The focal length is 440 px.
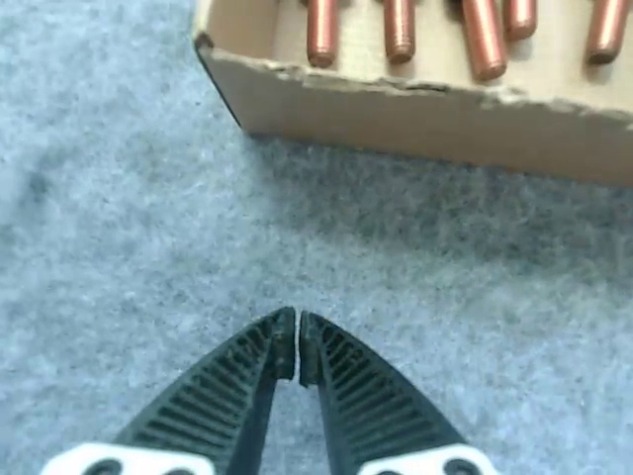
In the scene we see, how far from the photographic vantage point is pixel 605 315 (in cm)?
13.7

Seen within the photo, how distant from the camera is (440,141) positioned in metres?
0.124

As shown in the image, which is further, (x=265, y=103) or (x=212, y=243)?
(x=212, y=243)

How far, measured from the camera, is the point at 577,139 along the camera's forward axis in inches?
4.25

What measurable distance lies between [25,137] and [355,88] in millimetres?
118

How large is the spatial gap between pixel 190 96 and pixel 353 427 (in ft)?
0.383

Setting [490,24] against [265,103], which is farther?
[490,24]

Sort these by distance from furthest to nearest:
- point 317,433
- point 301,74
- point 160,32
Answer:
1. point 160,32
2. point 317,433
3. point 301,74

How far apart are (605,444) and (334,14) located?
155 mm

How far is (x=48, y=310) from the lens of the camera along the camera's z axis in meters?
0.139

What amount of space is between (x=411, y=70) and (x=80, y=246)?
0.398ft

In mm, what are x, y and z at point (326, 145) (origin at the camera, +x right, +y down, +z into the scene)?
(0, -30, 146)

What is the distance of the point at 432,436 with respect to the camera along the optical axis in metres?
0.083

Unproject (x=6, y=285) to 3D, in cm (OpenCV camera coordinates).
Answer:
(-10.1, 1.5, 14.1)

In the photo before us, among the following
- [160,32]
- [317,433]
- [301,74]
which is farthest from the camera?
[160,32]

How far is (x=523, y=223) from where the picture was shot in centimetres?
14.2

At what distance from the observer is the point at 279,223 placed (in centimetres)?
14.3

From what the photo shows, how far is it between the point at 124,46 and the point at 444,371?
15.0 cm

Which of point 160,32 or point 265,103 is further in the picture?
point 160,32

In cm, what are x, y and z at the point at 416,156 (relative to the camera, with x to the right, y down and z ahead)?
(2.9, -2.6, 14.4)

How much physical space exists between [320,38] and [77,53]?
3.32 inches

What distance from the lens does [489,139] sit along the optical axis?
0.386 ft

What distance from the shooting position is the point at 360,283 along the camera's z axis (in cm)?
14.0
